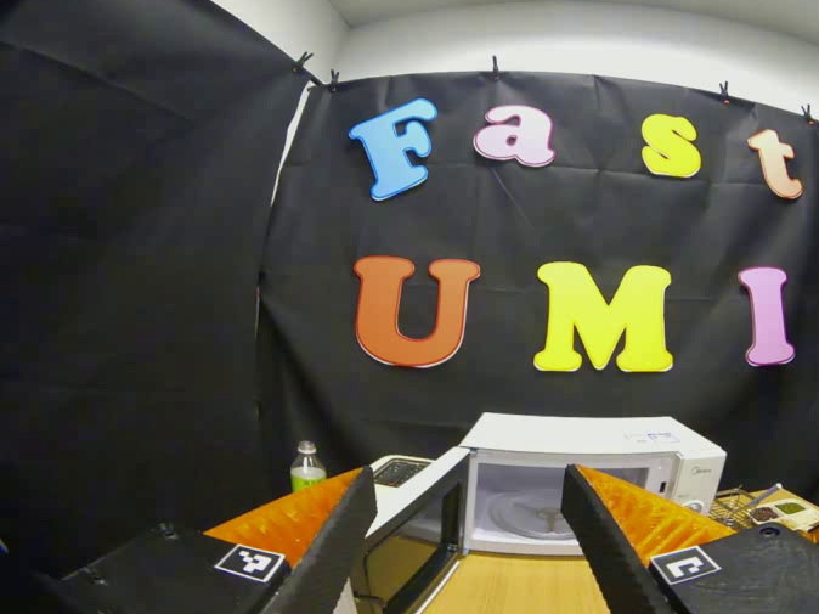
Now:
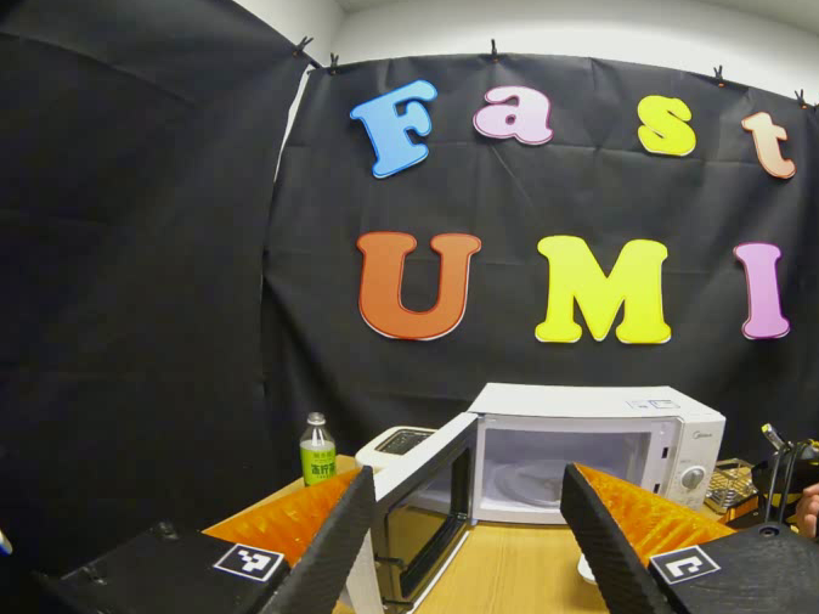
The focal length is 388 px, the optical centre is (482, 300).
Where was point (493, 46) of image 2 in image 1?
[495, 63]
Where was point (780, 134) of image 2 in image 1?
[787, 152]
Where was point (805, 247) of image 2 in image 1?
[811, 269]
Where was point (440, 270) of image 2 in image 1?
[438, 297]
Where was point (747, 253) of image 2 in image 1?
[752, 278]
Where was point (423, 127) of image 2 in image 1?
[423, 147]
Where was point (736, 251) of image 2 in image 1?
[741, 275]
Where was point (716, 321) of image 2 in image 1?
[719, 349]
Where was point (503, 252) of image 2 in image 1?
[502, 278]
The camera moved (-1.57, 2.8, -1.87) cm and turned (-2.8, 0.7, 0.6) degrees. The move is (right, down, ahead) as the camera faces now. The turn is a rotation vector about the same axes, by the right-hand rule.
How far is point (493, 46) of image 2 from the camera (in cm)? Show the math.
Same point in image 1: (495, 63)
Lens distortion: too large to triangulate
Estimated depth ≈ 100.3 cm
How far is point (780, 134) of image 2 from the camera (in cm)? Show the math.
Same point in image 1: (787, 152)
Lens distortion: too large to triangulate
Estimated depth ≈ 90.4 cm
